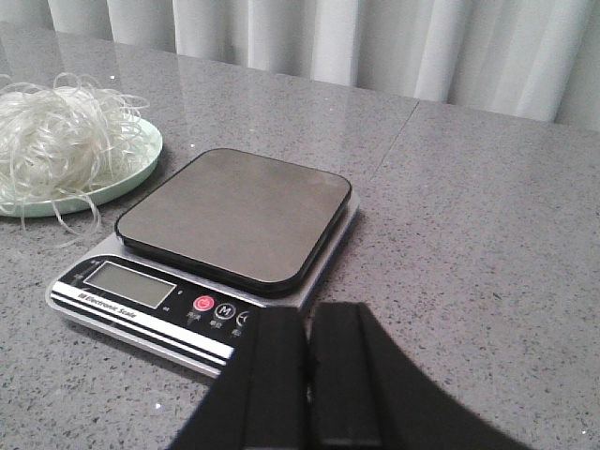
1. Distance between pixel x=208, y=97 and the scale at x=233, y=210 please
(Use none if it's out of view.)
323 mm
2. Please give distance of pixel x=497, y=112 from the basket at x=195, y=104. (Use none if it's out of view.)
none
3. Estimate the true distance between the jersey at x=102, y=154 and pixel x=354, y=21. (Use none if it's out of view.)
none
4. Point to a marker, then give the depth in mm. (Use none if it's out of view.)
none
